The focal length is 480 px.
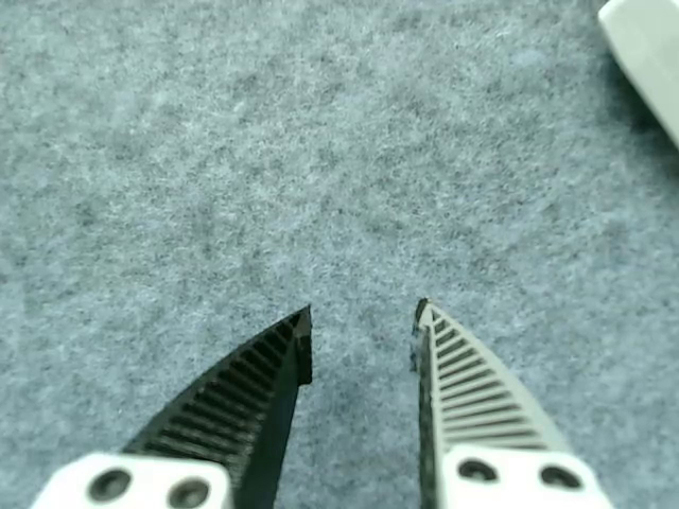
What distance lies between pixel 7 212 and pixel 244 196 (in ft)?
0.229

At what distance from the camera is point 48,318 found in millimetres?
138

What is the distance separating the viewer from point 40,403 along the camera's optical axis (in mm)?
136

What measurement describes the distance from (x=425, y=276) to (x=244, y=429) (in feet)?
0.228

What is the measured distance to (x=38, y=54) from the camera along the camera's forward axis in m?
0.144

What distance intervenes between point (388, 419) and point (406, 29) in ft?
0.367

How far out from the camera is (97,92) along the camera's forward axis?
14.2 centimetres

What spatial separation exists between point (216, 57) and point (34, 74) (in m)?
0.055

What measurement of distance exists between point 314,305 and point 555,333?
0.067 m

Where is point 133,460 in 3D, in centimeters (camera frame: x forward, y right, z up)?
(7.3, -3.1, -3.1)

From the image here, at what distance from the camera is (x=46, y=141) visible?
0.465 ft

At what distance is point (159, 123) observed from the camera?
14.1 cm

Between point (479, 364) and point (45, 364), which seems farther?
point (45, 364)

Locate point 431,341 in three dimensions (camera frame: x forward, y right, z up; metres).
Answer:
(0.109, 0.021, -0.020)

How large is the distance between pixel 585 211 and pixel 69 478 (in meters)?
0.134

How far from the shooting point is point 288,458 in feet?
0.438

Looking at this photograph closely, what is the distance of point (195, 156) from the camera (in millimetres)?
140

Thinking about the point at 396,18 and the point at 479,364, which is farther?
the point at 396,18

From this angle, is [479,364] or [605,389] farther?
[605,389]

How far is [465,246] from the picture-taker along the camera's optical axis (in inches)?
5.33

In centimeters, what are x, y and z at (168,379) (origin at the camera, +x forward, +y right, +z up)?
(13.6, -4.8, -3.5)
